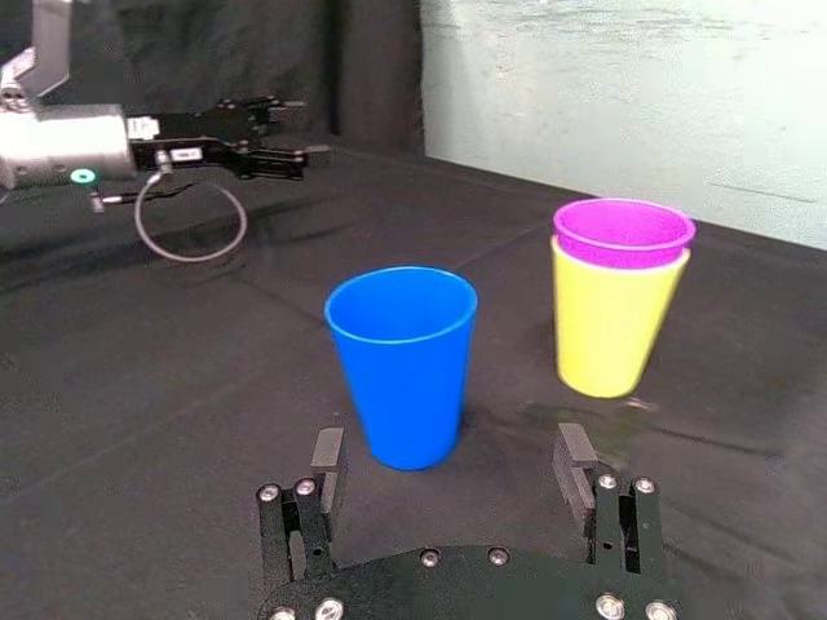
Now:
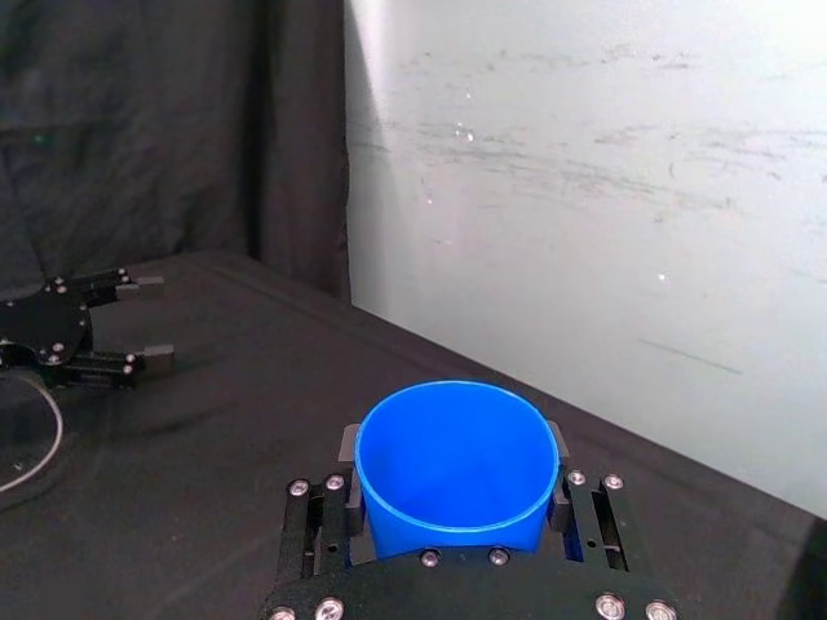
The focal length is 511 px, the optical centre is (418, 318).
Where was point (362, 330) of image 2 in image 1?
[456, 175]
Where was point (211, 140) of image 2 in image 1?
[295, 19]
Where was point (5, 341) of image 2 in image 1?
[205, 137]
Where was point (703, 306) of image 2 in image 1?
[780, 140]
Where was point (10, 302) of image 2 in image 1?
[198, 114]
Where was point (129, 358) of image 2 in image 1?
[298, 152]
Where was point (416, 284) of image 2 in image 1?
[486, 162]
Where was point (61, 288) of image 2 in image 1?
[230, 106]
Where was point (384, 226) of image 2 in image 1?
[453, 107]
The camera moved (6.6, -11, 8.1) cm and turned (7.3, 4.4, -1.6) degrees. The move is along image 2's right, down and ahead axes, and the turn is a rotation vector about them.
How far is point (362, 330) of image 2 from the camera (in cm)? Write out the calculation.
Match in image 1: (456, 175)
Lens distortion: small
Without the rotation = (456, 175) rotated by (-7.3, -4.4, 1.6) degrees = (419, 244)
Disparity in y = 244 - 330 = -86 px
Pixels from centre = 244 - 318 = -74 px
Depth = (focal length * move down - pixels from centre * move ahead) / disparity = (511 * (-11) - (-74) * 8.1) / (-86) = (-5621 - (-599.4)) / (-86) = -5021.6 / (-86) = 58.4 cm
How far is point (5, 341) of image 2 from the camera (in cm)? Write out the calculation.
Match in image 1: (205, 137)
Lens distortion: small
Without the rotation = (205, 137) rotated by (-7.3, -4.4, 1.6) degrees = (171, 196)
Disparity in x = 171 - 5 = 166 px
Pixels from centre = 171 - 418 = -247 px
Depth = (focal length * move right - pixels from centre * move ahead) / disparity = (511 * 6.6 - (-247) * 8.1) / 166 = (3372.6 - (-2000.7)) / 166 = 5373.3 / 166 = 32.4 cm
